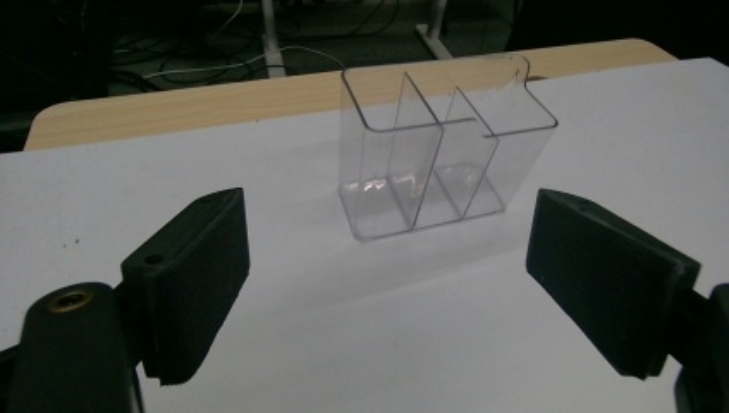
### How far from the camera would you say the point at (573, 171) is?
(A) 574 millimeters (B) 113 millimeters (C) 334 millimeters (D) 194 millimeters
C

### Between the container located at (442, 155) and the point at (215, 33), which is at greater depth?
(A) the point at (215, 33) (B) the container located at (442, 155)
A

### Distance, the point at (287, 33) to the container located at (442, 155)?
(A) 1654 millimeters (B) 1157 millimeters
A

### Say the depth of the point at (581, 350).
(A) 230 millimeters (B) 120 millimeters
A

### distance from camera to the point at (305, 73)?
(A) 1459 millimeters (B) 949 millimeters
A

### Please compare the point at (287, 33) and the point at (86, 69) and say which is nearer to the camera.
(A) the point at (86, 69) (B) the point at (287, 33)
A

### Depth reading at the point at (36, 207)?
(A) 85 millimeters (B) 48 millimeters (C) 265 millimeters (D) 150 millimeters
C

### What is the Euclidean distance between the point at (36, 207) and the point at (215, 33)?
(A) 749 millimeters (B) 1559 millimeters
B

